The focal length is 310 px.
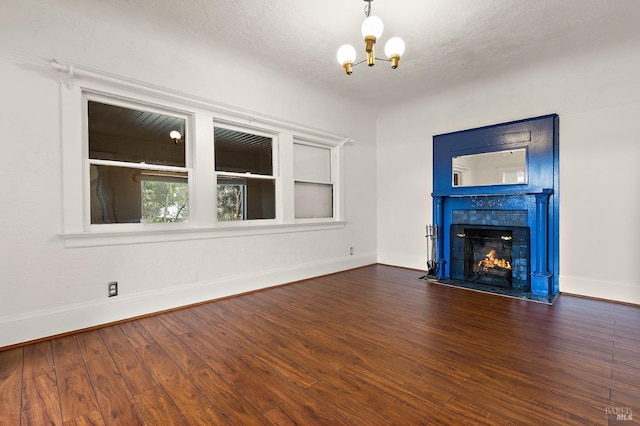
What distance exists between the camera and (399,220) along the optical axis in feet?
18.0

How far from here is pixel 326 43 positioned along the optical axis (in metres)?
3.33

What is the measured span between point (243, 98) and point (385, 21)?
1.89 metres

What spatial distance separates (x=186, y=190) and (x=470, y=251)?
398 cm

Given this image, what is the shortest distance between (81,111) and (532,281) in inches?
206

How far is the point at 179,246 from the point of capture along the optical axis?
338 centimetres

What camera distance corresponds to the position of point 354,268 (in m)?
5.34

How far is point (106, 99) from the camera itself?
9.78 feet

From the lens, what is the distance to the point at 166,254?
3.28m

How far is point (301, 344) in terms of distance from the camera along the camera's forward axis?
246 cm

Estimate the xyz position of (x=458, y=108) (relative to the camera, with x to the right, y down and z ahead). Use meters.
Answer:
(2.13, -1.61, 4.74)

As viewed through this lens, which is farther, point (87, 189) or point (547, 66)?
point (547, 66)

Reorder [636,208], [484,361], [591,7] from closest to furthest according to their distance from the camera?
[484,361], [591,7], [636,208]

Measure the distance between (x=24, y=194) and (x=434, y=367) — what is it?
11.3 ft

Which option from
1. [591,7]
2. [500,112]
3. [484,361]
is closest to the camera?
[484,361]

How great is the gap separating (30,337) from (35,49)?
239cm

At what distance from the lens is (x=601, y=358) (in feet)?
7.16

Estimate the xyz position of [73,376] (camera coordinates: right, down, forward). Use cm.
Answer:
(-162, 107, 202)

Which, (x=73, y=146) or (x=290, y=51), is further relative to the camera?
(x=290, y=51)

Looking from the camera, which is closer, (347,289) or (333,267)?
(347,289)

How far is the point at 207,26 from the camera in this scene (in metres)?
3.02

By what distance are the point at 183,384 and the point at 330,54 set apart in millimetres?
3497

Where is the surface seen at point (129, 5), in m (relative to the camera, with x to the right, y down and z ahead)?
(-1.67, -1.82, 2.70)
